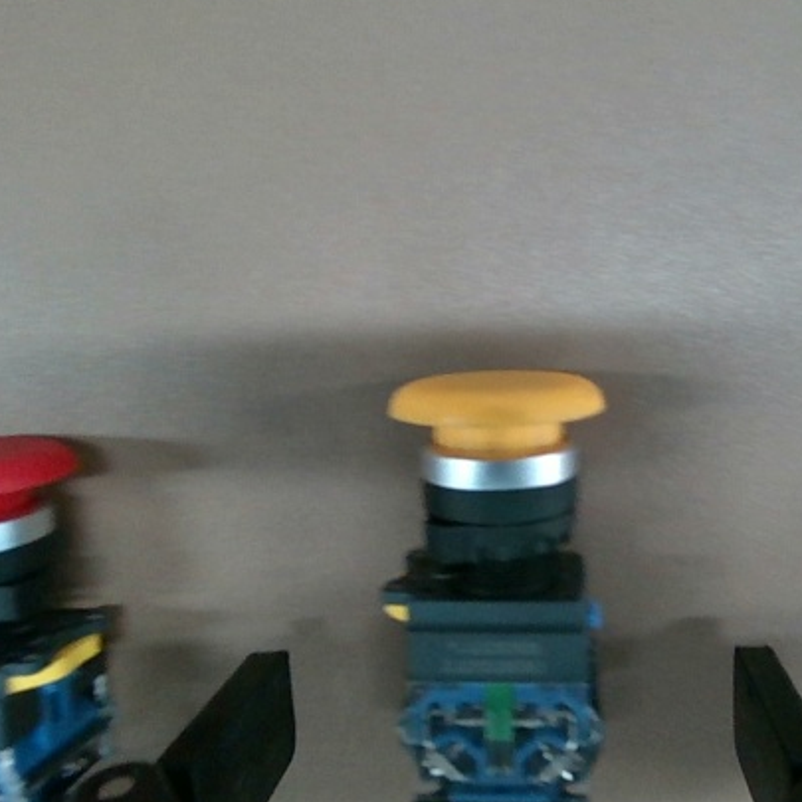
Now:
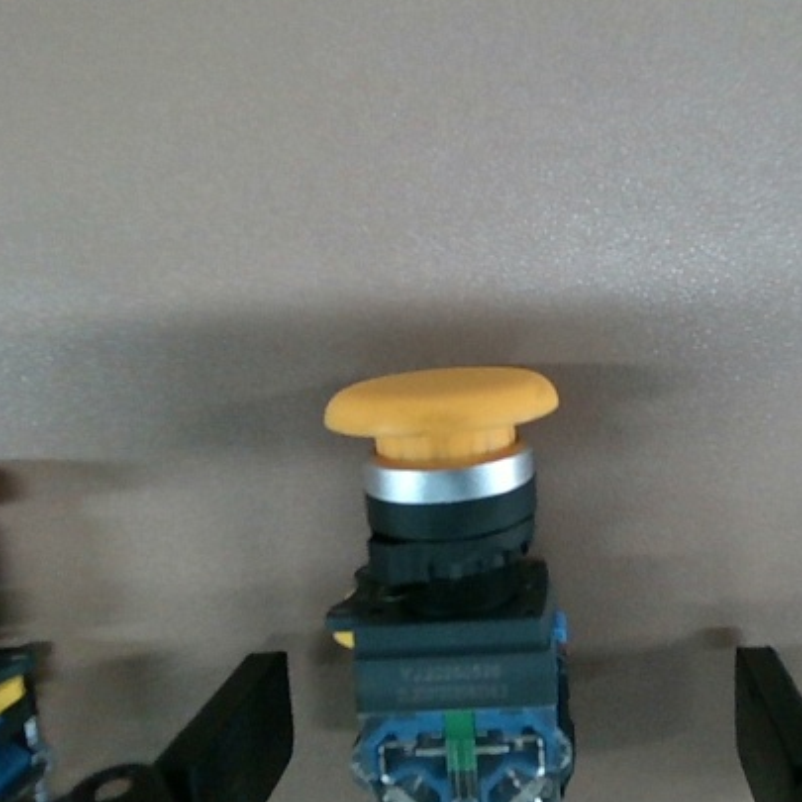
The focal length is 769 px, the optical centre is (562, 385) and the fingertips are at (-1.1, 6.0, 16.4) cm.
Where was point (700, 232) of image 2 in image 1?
[738, 256]
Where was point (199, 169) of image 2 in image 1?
[281, 178]
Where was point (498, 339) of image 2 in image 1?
[546, 347]
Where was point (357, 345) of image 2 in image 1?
[417, 347]
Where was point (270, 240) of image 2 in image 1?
[344, 247]
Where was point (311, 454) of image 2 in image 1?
[370, 445]
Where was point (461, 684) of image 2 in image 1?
[502, 659]
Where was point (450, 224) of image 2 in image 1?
[508, 239]
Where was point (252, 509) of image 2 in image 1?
[314, 493]
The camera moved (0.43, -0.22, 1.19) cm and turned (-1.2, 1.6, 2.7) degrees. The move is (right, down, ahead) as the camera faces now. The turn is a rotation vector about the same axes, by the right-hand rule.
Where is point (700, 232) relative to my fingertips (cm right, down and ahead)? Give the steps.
Same point in image 1: (738, 256)
Lens distortion: small
Without the rotation = (738, 256) rotated by (1.2, -1.6, -2.7) degrees = (710, 233)
Disparity in x = 710 − 700 = 10 px
Pixels from centre = 710 − 562 = 148 px
Depth = (focal length × move right − pixels from centre × move ahead) ÷ disparity = (769 × 0.43 − 148 × 1.19) ÷ 10 = (330.67 − 176.12) ÷ 10 = 154.55 ÷ 10 = 15.5 cm
Right of the camera = (x − centre x) × depth ÷ focal length = (700 − 562) × 15.5 ÷ 769 = 2.8 cm
Down from the camera = (y − centre y) × depth ÷ focal length = (232 − 385) × 15.5 ÷ 769 = -3.1 cm
Offset = (right, down, depth) − fingertips = (2.8, -3.1, 15.5) − (-1.1, 6.0, 16.4) = (3.9, -9.1, -0.9) cm
Between the fingers? no
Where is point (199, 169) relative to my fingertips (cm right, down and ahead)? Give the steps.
Same point in image 1: (281, 178)
Lens distortion: small
Without the rotation = (281, 178) rotated by (1.2, -1.6, -2.7) degrees = (245, 173)
Disparity in x = 245 − 199 = 46 px
Pixels from centre = 245 − 562 = -317 px
Depth = (focal length × move right − pixels from centre × move ahead) ÷ disparity = (769 × 0.43 − (-317) × 1.19) ÷ 46 = (330.67 − (-377.23)) ÷ 46 = 707.9 ÷ 46 = 15.4 cm
Right of the camera ≈ -7.4 cm
Down from the camera ≈ -4.4 cm
Offset = (right, down, depth) − fingertips = (-7.4, -4.4, 15.4) − (-1.1, 6.0, 16.4) = (-6.3, -10.4, -1.0) cm
Between the fingers? no
